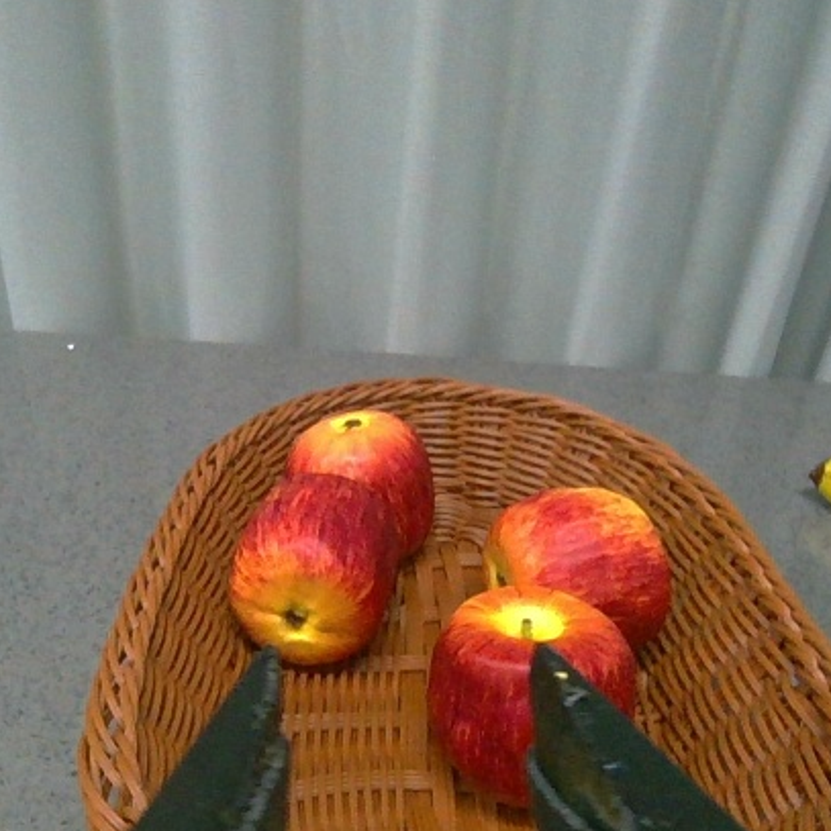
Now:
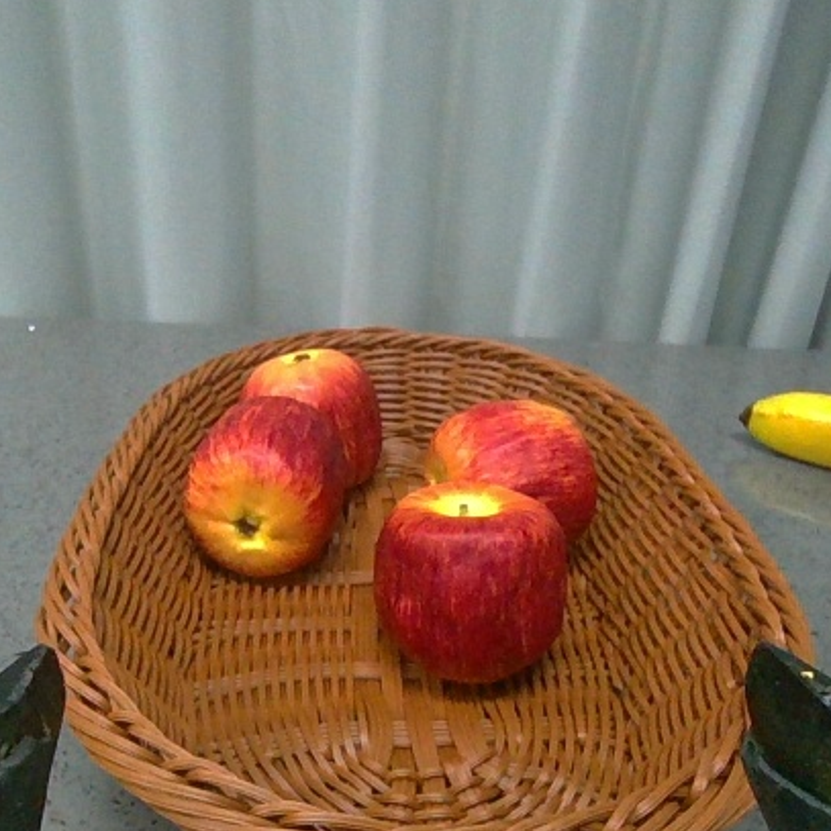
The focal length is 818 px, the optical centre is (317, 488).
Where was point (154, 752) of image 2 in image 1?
out of view
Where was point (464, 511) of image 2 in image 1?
[527, 628]
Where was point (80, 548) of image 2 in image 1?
[123, 657]
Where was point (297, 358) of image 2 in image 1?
[347, 424]
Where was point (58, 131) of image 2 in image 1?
[99, 142]
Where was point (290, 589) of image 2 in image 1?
[338, 675]
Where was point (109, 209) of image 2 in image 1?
[150, 222]
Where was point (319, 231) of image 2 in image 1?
[367, 249]
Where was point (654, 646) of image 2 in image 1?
[724, 772]
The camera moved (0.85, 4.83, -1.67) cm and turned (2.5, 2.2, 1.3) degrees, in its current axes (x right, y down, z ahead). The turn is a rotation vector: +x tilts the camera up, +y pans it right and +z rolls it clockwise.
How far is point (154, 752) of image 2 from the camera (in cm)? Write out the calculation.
Same point in image 1: out of view, so can't triangulate
Depth by eye ≈ 19.6 cm
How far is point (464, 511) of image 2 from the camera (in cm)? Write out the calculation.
Same point in image 1: (527, 628)
Lens distortion: small
Without the rotation = (527, 628) rotated by (-2.5, -2.2, -1.3) degrees = (499, 659)
Disparity in y = 659 − 511 = 148 px
Pixels from centre = 659 − 488 = 171 px
Depth = (focal length × move down − pixels from centre × move ahead) / disparity = (818 × 4.83 − 171 × (-1.67)) / 148 = (3950.94 − (-285.57)) / 148 = 4236.51 / 148 = 28.6 cm
